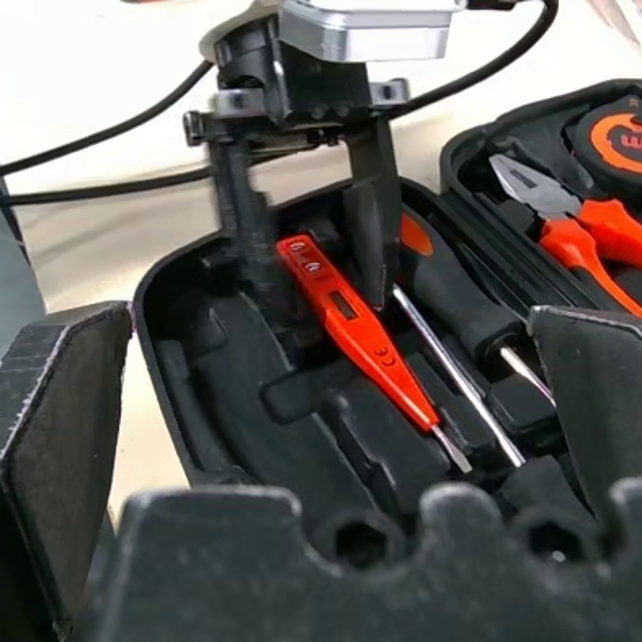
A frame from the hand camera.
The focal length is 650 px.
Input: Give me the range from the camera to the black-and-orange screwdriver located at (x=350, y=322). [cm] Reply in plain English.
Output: The black-and-orange screwdriver located at (x=350, y=322) is at a depth of 24.2 centimetres.
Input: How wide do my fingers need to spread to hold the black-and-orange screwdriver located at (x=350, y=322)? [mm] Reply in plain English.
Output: The true width of the black-and-orange screwdriver located at (x=350, y=322) is 15 millimetres.
